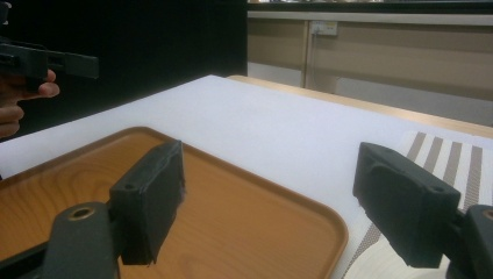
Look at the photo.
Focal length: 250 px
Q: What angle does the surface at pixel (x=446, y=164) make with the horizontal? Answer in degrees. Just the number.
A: 1
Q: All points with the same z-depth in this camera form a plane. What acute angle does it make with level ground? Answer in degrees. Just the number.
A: 60
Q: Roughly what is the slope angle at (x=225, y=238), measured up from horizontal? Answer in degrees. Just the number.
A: 1
